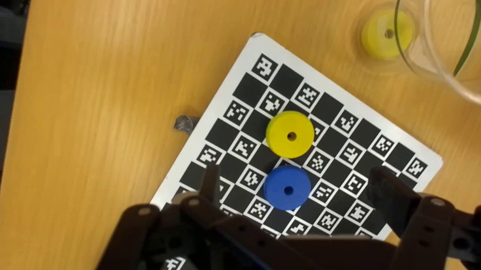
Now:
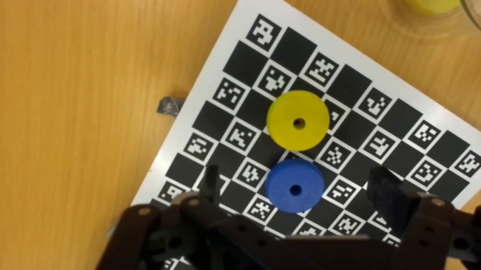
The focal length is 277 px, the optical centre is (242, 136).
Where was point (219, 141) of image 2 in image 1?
[226, 151]
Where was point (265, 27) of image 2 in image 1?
[266, 63]
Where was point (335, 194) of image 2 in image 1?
[318, 195]
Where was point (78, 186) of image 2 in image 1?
[92, 195]
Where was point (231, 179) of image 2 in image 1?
[235, 183]
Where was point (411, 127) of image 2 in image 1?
[373, 140]
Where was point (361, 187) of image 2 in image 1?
[338, 188]
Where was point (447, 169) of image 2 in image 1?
[401, 172]
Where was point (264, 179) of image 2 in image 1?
[262, 183]
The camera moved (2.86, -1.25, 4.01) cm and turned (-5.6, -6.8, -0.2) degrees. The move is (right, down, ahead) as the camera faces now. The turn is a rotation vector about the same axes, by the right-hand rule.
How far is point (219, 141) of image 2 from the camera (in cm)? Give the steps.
In image 1: (226, 151)
Lens distortion: small
Corrected for the turn = (226, 151) rotated by (5.6, 6.8, 0.2) degrees = (259, 124)
Parallax in x = 259 - 219 = 40 px
Pixels from centre = 259 - 242 = 17 px
Depth = (focal length * move right - pixels from centre * move ahead) / parallax = (277 * 2.86 - 17 * 4.01) / 40 = (792.22 - 68.17) / 40 = 724.05 / 40 = 18.1 cm
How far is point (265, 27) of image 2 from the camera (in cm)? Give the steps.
In image 1: (266, 63)
Lens distortion: small
Corrected for the turn = (266, 63) rotated by (5.6, 6.8, 0.2) degrees = (301, 32)
Parallax in x = 301 - 265 = 36 px
Pixels from centre = 301 - 242 = 59 px
Depth = (focal length * move right - pixels from centre * move ahead) / parallax = (277 * 2.86 - 59 * 4.01) / 36 = (792.22 - 236.59) / 36 = 555.63 / 36 = 15.4 cm
